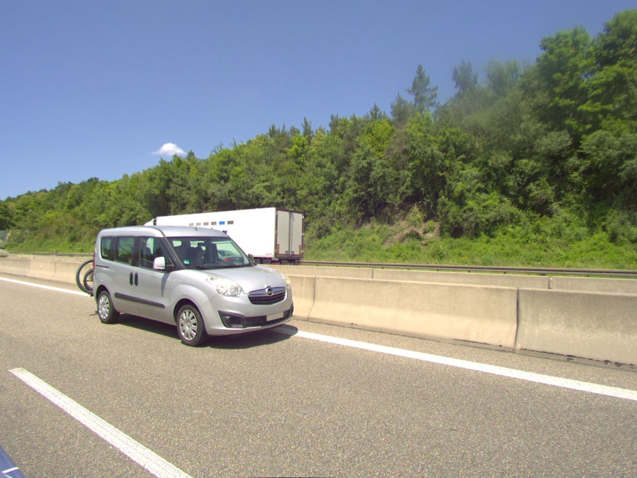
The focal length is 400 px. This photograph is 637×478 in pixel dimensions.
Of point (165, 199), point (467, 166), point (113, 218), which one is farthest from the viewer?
point (113, 218)

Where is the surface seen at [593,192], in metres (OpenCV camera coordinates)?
(20.76, -3.39, 31.50)

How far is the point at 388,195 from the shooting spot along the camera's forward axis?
1531 inches

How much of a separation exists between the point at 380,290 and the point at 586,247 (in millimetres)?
25853

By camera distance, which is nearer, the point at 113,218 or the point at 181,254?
the point at 181,254

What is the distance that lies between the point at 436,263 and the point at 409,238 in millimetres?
6692

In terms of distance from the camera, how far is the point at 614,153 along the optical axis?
26614mm

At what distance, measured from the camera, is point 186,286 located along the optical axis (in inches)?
224

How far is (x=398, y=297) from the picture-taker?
21.5 ft

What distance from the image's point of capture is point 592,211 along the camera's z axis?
29.5 metres

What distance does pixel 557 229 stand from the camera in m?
29.2

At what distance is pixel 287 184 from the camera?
4624 cm

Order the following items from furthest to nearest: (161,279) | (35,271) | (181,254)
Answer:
(35,271), (181,254), (161,279)

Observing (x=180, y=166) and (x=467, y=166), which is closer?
(x=467, y=166)

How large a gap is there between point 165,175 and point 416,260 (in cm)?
4701

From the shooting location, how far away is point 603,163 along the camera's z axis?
2804 centimetres

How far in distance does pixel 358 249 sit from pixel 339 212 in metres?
7.79

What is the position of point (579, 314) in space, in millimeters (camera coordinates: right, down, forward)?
(3197, 895, 5100)

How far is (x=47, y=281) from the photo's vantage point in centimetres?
1620

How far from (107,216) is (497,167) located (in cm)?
6738

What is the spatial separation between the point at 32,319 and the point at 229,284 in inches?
200

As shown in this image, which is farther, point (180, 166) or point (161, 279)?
point (180, 166)

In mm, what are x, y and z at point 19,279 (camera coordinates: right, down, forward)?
(-14135, 1851, 17943)
